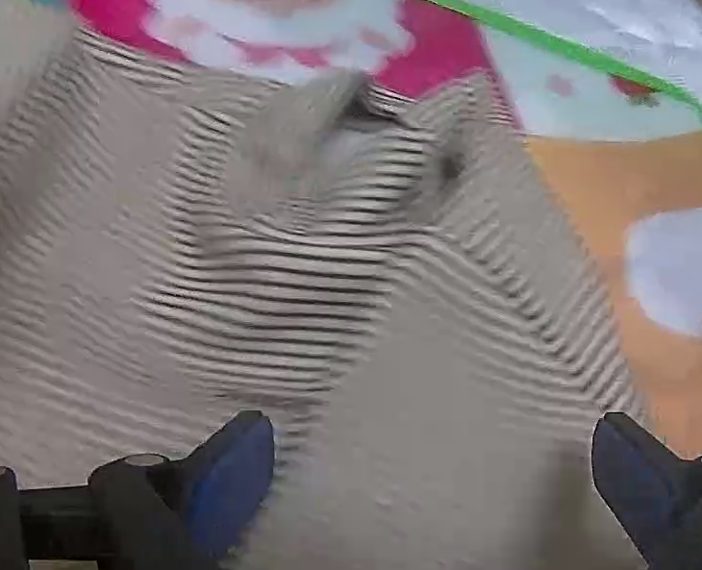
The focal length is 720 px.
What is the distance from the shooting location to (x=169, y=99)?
197 millimetres

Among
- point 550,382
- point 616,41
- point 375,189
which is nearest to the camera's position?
point 550,382

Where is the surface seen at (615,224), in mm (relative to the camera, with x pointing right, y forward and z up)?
(101, 258, 23)

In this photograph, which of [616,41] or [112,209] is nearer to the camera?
[112,209]

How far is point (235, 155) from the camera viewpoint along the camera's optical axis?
0.631 feet

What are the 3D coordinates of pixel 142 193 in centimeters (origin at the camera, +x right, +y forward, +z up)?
(-5.5, 17.9, 2.3)

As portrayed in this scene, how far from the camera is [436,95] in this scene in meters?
0.227

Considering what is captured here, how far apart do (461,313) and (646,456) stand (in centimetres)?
7.5

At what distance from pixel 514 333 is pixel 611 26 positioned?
10.84 inches

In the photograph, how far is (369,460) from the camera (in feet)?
0.488

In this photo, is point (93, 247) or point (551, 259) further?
point (551, 259)

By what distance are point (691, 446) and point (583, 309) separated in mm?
63

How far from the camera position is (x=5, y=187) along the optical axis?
0.173 meters

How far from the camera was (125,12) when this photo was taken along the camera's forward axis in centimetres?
27.0

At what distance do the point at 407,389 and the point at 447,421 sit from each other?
0.012 m

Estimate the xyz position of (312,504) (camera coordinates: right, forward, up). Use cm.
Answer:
(-0.9, 14.1, -4.5)

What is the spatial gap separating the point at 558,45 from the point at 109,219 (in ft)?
0.781

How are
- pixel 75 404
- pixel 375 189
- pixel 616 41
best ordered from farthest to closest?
1. pixel 616 41
2. pixel 375 189
3. pixel 75 404

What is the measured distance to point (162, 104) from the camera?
196 mm

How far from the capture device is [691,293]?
0.804 feet

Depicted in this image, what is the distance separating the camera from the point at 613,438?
0.115 m

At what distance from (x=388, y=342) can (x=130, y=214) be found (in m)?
0.073

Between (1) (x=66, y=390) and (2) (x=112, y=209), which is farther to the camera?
(2) (x=112, y=209)
